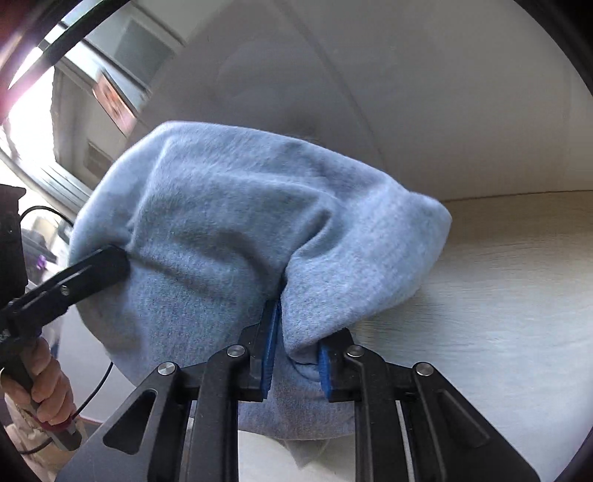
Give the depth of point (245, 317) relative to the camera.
about 11.3 cm
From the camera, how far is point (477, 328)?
about 19.5 cm
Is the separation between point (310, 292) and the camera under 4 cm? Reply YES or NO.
NO
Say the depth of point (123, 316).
about 10.4 cm
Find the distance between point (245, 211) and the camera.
about 11.0 cm
